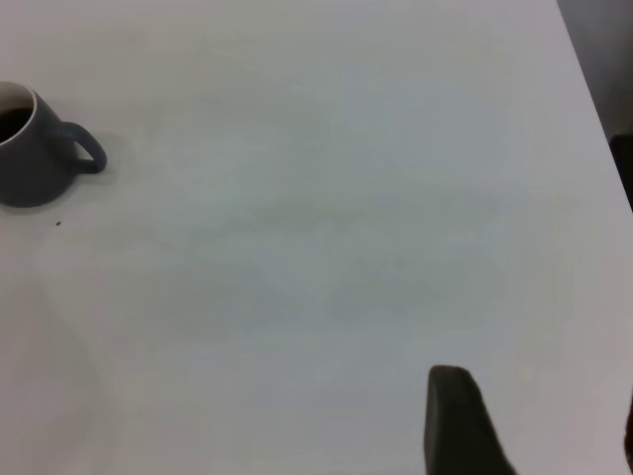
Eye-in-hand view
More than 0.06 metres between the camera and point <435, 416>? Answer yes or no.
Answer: Yes.
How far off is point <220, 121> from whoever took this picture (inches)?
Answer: About 21.5 inches.
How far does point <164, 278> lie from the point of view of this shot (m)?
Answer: About 0.473 metres.
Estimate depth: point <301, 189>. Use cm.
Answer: About 50.8 centimetres.
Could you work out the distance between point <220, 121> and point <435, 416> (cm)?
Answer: About 47.9 centimetres.
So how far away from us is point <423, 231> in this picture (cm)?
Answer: About 48.3 centimetres.
